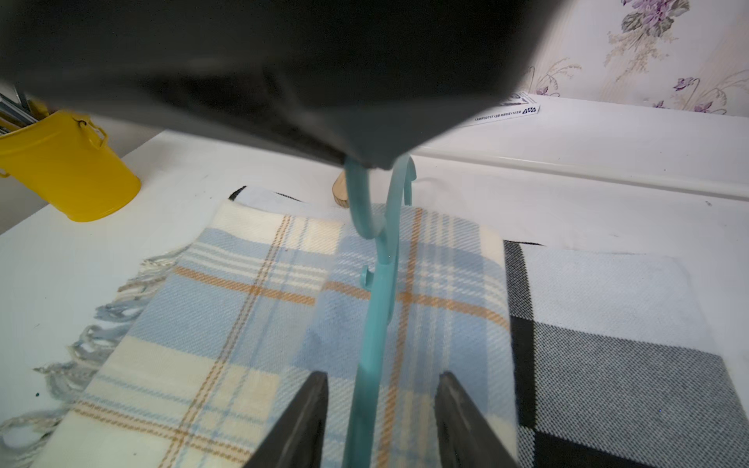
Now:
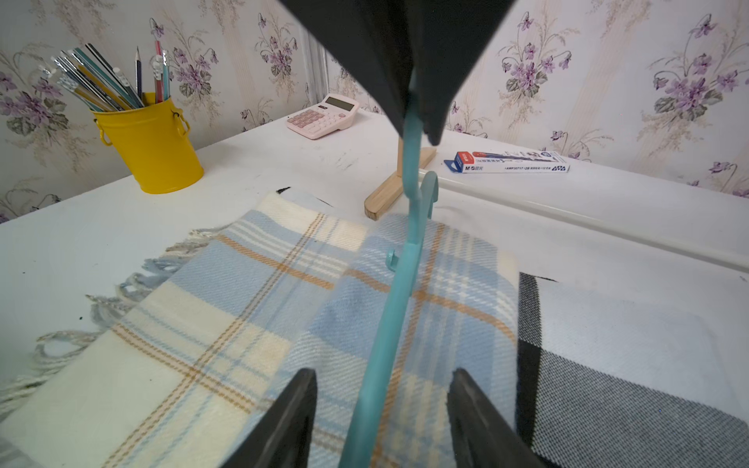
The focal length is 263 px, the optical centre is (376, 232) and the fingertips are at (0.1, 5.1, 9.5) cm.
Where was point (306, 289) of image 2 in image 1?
[286, 311]
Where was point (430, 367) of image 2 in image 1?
[426, 378]
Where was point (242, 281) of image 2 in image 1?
[213, 316]
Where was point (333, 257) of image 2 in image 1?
[309, 266]
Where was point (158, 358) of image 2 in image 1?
[137, 429]
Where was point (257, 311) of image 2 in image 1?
[237, 349]
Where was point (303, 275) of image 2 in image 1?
[280, 294]
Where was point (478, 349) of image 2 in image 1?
[471, 347]
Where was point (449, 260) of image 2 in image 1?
[431, 250]
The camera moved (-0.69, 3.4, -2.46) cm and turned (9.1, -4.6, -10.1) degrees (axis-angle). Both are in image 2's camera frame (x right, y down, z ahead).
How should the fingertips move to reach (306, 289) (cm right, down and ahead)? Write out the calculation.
Match in image 1: (286, 311)
Lens distortion: small
Corrected for the turn = (286, 311) rotated by (-9.1, 4.6, 10.1) degrees = (288, 340)
Shift in y = 340 - 289 = 51 px
Pixels from centre = 340 - 232 = 108 px
Depth = (focal length * move down - pixels from centre * move ahead) / shift = (263 * 3.4 - 108 * (-2.46)) / 51 = (894.2 - (-265.68)) / 51 = 1159.88 / 51 = 22.7 cm
Right of the camera ≈ -6.1 cm
Down from the camera ≈ 4.6 cm
Offset = (right, down, depth) - fingertips = (-6.1, 4.6, 22.7) - (0.1, 5.1, 9.5) = (-6.2, -0.5, 13.2) cm
Would closing now pinch that exact spot? no
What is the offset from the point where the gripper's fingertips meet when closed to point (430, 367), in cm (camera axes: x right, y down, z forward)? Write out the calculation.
Match in image 1: (426, 378)
Lens distortion: small
Corrected for the turn = (426, 378) rotated by (-9.1, 4.6, 10.1) degrees = (421, 451)
Shift in y = 451 - 367 = 84 px
Pixels from centre = 451 - 232 = 219 px
Depth = (focal length * move down - pixels from centre * move ahead) / shift = (263 * 3.4 - 219 * (-2.46)) / 84 = (894.2 - (-538.74)) / 84 = 1432.94 / 84 = 17.1 cm
Right of the camera ≈ 3.5 cm
Down from the camera ≈ 8.1 cm
Offset = (right, down, depth) - fingertips = (3.5, 8.1, 17.1) - (0.1, 5.1, 9.5) = (3.4, 3.0, 7.6) cm
Would closing now pinch that exact spot? no
